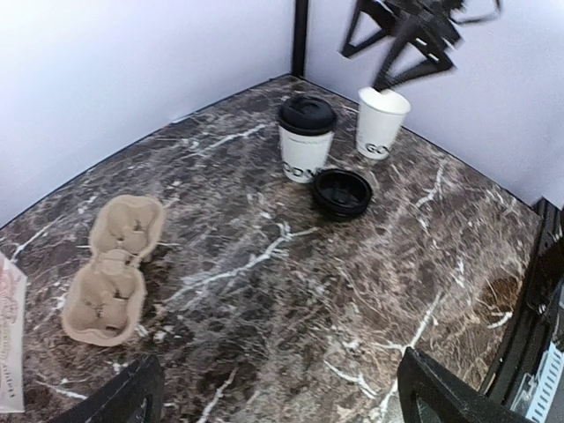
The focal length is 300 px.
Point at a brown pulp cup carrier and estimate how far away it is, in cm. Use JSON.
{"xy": [102, 307], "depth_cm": 33.3}
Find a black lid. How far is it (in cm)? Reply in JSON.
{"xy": [304, 115], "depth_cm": 39.8}
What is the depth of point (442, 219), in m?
0.438
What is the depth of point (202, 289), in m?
0.362
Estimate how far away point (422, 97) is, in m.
0.599
